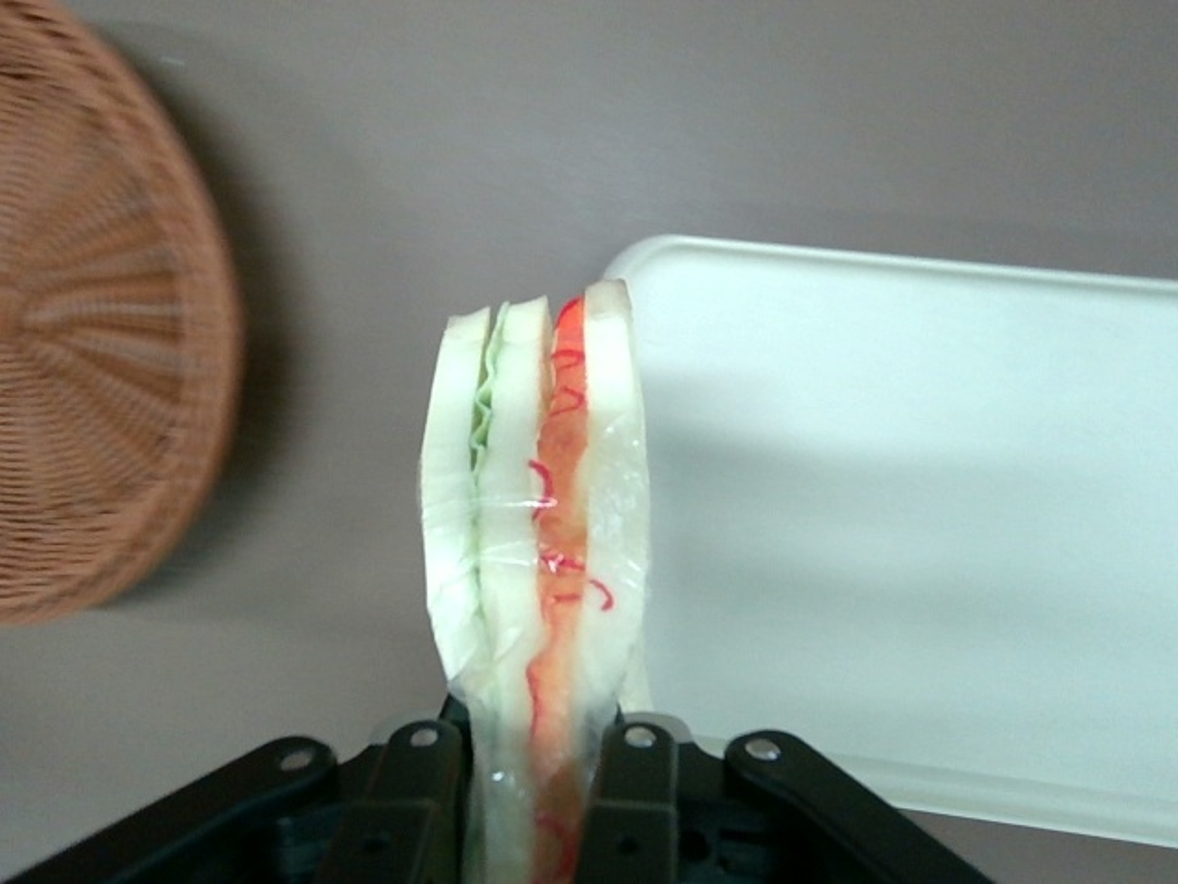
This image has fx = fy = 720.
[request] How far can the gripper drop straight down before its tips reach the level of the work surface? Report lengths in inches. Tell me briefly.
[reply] The fingertips are 7.5 inches off the work surface.
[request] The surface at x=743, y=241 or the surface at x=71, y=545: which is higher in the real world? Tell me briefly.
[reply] The one that's higher is the surface at x=71, y=545.
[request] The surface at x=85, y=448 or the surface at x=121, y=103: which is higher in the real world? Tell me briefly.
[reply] The one that's higher is the surface at x=121, y=103.
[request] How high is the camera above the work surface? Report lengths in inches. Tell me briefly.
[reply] The lens's height over the work surface is 13.3 inches.
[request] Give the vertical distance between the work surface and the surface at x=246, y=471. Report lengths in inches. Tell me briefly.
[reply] Measured up from the work surface, the surface at x=246, y=471 is at 0.0 inches.
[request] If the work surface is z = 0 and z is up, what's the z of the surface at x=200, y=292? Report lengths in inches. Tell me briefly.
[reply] Relative to the work surface, the height of the surface at x=200, y=292 is 2.3 inches.
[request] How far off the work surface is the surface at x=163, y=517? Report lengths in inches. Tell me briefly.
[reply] Measured up from the work surface, the surface at x=163, y=517 is at 2.2 inches.
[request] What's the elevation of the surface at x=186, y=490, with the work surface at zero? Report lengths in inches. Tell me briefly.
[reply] Measured up from the work surface, the surface at x=186, y=490 is at 2.2 inches.
